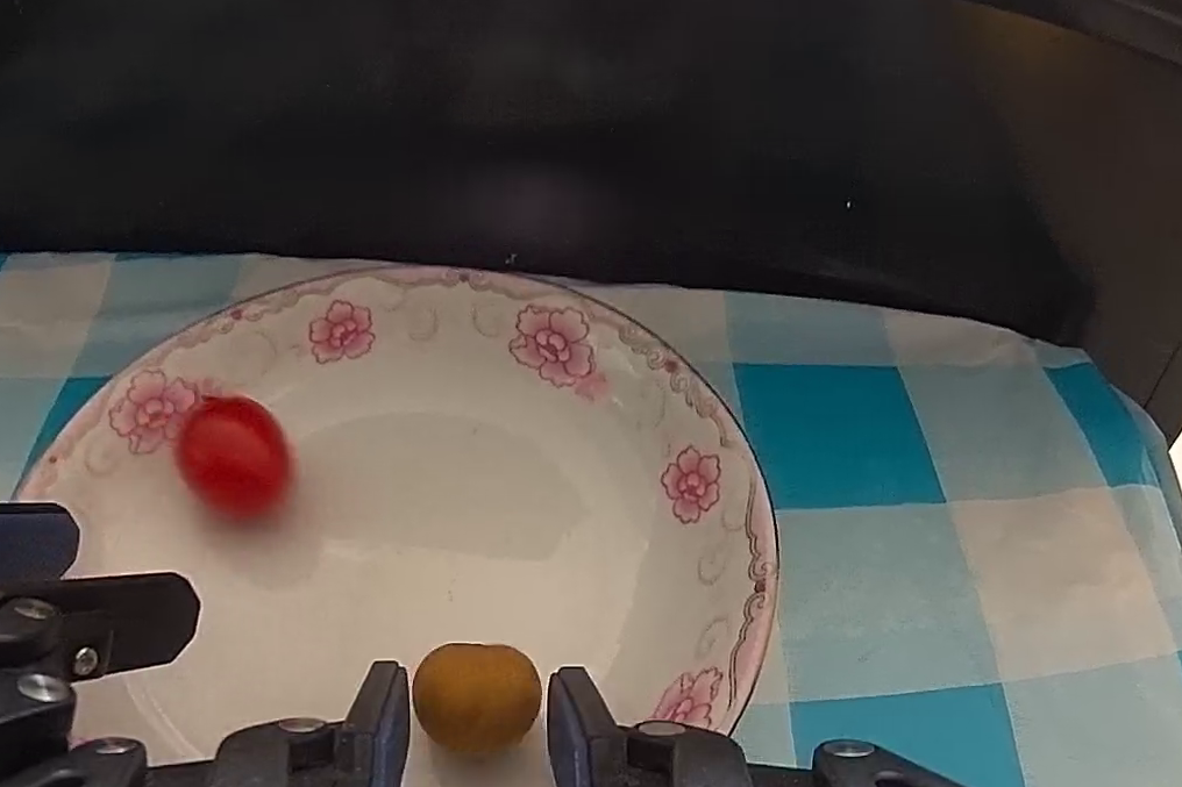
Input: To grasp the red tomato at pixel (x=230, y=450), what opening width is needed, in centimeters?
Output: Somewhere near 3.1cm.
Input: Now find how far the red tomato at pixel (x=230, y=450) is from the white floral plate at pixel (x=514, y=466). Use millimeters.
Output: 72mm
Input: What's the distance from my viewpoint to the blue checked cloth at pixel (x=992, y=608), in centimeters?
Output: Its depth is about 19.0cm.
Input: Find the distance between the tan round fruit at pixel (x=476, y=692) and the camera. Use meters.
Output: I'd estimate 0.139m.
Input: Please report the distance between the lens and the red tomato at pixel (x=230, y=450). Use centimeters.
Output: The red tomato at pixel (x=230, y=450) sits about 20.3cm away.
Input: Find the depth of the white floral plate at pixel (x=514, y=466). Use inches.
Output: About 8.8in from the camera.
